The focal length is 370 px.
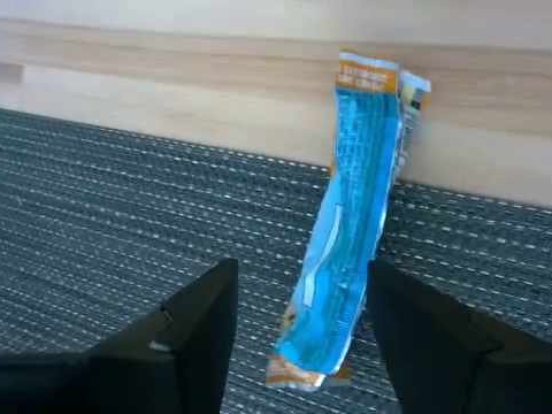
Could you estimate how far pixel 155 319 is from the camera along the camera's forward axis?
0.069 m

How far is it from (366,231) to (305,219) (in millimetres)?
38

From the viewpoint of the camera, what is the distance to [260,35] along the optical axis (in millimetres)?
180

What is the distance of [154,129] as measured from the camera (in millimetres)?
197

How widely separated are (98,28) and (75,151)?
0.070m

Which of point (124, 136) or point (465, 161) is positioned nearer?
point (465, 161)

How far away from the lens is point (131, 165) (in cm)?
20.1

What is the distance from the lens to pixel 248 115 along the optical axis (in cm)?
18.2

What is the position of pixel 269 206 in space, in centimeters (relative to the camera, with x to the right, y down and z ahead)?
(-0.3, 0.0, 17.9)

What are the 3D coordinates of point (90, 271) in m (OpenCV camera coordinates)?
(-0.106, 0.037, 0.210)

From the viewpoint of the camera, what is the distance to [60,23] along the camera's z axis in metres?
0.214

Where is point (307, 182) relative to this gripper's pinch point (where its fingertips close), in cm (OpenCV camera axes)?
(0.7, -3.2, 6.4)

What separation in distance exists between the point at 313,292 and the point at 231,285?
6.5cm

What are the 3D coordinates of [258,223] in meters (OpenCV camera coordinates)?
(-0.009, 0.008, 0.181)

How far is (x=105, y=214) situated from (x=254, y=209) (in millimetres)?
89

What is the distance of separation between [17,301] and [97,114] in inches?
5.01

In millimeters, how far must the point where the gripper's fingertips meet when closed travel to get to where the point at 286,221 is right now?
69

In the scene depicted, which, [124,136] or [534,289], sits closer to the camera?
[534,289]

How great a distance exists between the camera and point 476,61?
0.154 metres

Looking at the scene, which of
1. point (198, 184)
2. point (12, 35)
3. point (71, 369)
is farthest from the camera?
point (12, 35)

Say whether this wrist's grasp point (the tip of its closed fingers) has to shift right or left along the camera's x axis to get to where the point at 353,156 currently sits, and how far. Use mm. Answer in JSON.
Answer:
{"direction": "right", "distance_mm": 22}

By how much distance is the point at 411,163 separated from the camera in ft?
0.529

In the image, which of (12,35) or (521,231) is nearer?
(521,231)

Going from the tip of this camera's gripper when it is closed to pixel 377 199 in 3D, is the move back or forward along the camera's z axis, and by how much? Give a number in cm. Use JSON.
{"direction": "forward", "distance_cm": 3.2}

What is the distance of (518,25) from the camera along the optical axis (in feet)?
0.490

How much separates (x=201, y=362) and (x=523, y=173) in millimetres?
145

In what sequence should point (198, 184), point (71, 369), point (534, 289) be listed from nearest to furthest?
point (71, 369) < point (534, 289) < point (198, 184)
